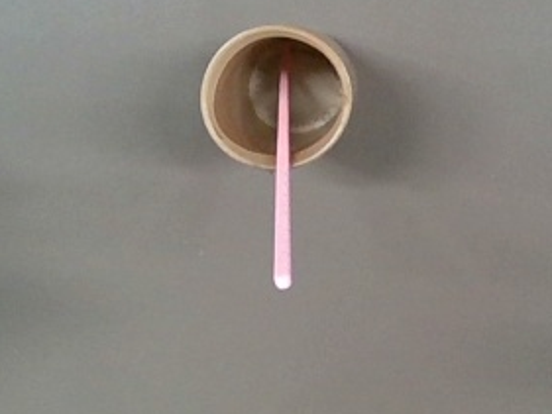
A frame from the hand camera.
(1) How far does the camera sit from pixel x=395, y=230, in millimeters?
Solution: Approximately 551 mm.
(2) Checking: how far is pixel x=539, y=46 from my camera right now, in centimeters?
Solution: Around 50.9 cm.
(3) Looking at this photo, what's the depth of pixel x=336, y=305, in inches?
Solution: 22.5 in, roughly.
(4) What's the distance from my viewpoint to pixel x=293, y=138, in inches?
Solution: Estimated at 21.0 in.
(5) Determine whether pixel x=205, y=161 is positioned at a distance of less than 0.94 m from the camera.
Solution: Yes
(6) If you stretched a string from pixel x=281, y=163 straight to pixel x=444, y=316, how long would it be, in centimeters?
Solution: approx 21.0 cm
